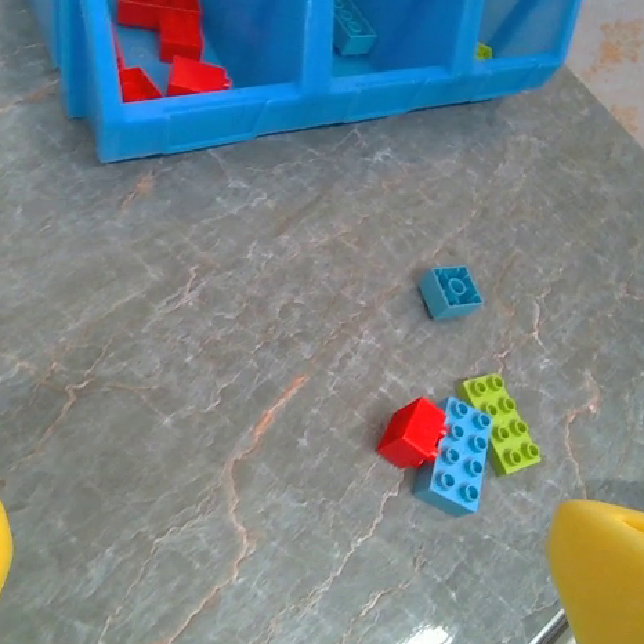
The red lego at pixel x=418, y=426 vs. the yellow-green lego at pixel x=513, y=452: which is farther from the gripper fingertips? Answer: the yellow-green lego
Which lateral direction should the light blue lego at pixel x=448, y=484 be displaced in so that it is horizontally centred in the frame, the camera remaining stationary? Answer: left
